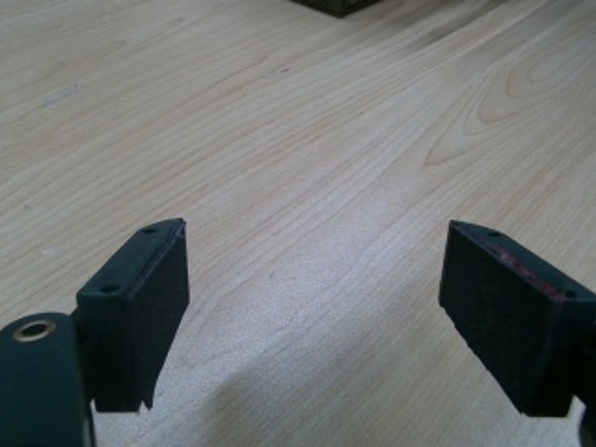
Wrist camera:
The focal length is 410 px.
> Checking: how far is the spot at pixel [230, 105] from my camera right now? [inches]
About 8.4 in.
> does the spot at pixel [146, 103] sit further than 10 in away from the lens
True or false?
False.
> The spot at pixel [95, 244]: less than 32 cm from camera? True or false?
True.
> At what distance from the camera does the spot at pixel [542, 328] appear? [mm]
About 70 mm.
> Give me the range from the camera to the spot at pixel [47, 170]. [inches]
About 7.1 in.
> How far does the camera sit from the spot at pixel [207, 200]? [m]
About 0.167 m.
